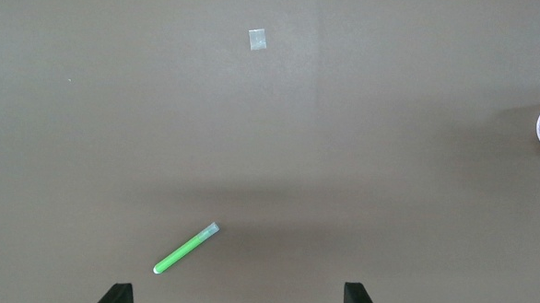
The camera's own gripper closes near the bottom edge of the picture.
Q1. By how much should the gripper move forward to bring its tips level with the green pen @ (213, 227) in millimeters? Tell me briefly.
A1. Looks like 415 millimeters.

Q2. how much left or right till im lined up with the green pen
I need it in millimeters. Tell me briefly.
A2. From here, 70 millimeters left.

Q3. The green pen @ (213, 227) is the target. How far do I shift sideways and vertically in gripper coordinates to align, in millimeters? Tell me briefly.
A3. Go 70 millimeters left and 92 millimeters down.

